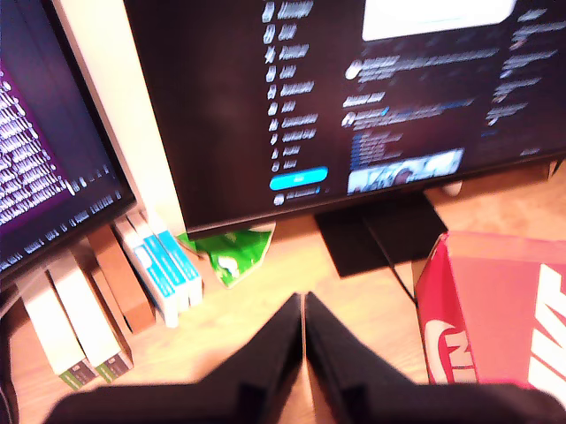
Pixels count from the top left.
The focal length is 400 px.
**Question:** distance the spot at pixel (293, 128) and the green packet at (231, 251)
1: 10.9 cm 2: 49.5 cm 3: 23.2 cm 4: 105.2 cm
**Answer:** 3

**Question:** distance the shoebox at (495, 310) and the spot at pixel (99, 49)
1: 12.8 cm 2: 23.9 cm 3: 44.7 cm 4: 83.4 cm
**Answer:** 3

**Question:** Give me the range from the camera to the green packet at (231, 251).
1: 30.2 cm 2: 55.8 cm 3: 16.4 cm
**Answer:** 2

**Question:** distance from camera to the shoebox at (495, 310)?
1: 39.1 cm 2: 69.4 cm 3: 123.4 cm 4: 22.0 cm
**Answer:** 1

